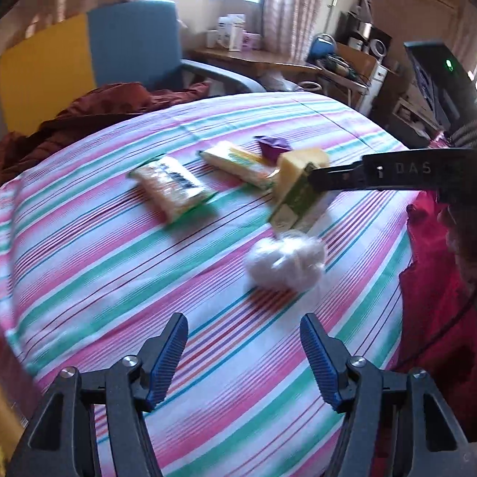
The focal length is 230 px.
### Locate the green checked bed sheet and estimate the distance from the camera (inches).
The camera can't see the green checked bed sheet from here.

